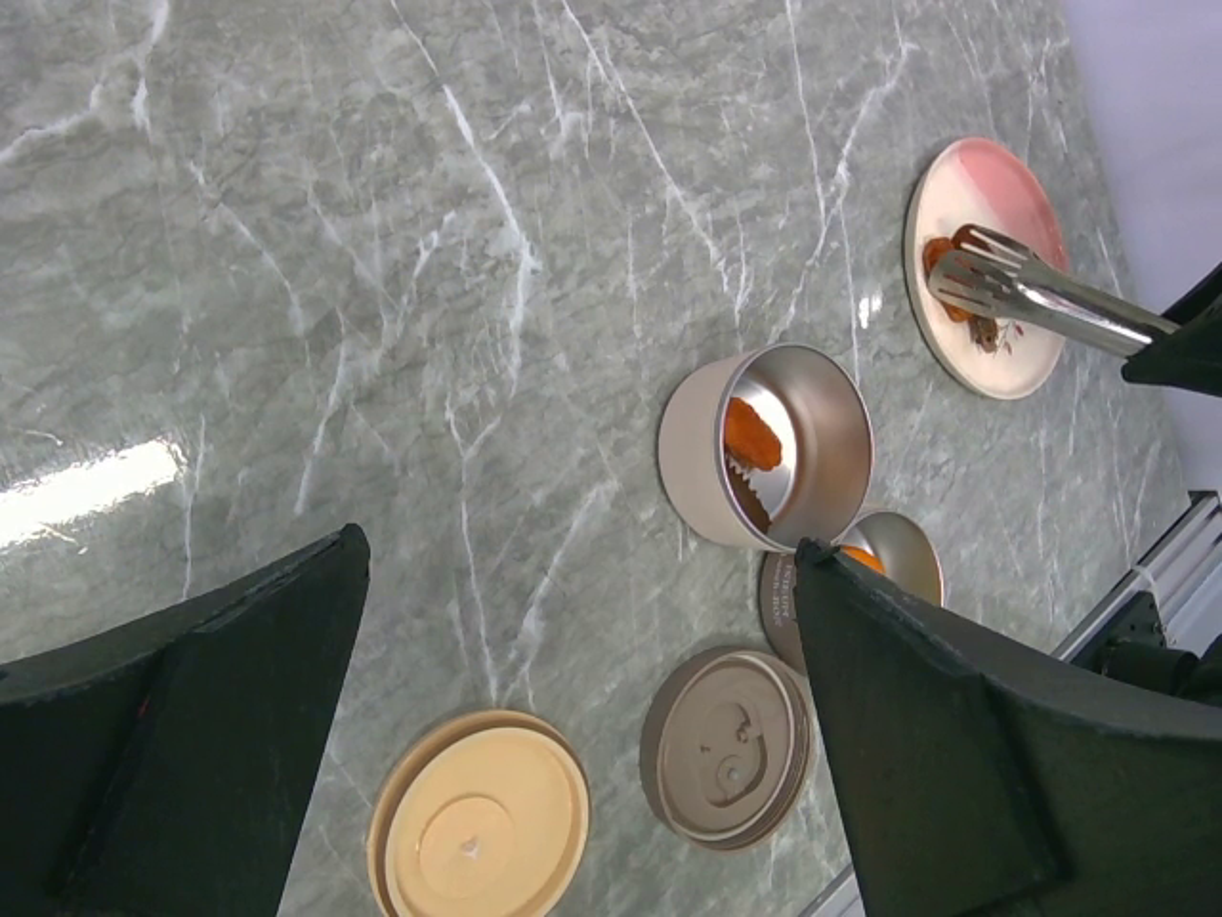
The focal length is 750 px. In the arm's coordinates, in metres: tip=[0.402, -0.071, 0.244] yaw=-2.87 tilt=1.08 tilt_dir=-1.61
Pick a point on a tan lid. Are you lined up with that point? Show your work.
Tan lid: pixel (482, 816)
Where the gripper would land if lowered straight down: (352, 546)
Gap right in the image ~ 0.067 m
Gap up in the image ~ -0.130 m
Image right, in the arm's axes = (cos(yaw), sin(yaw)) = (cos(-2.87), sin(-2.87)) = (-0.963, -0.268)
Image up, in the arm's axes = (-sin(yaw), cos(yaw)) = (0.268, -0.963)
Move = gap right * image right + gap up * image up = 0.067 * (-0.963, -0.268) + (-0.130) * (0.268, -0.963) = (-0.099, 0.107) m
Target = tip + move = (0.402, -0.071) + (-0.099, 0.107) = (0.303, 0.036) m
Distance to move = sqrt((-0.099)**2 + 0.107**2) = 0.146 m
Lined up (within 0.02 m)? 0.146 >= 0.02, so no
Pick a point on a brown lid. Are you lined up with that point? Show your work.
Brown lid: pixel (728, 725)
Where the gripper would land if lowered straight down: (352, 546)
Gap right in the image ~ 0.222 m
Gap up in the image ~ -0.102 m
Image right, in the arm's axes = (cos(yaw), sin(yaw)) = (cos(-2.87), sin(-2.87)) = (-0.963, -0.268)
Image up, in the arm's axes = (-sin(yaw), cos(yaw)) = (0.268, -0.963)
Move = gap right * image right + gap up * image up = 0.222 * (-0.963, -0.268) + (-0.102) * (0.268, -0.963) = (-0.241, 0.039) m
Target = tip + move = (0.402, -0.071) + (-0.241, 0.039) = (0.161, -0.032) m
Distance to move = sqrt((-0.241)**2 + 0.039**2) = 0.244 m
Lined up (within 0.02 m)? 0.244 >= 0.02, so no
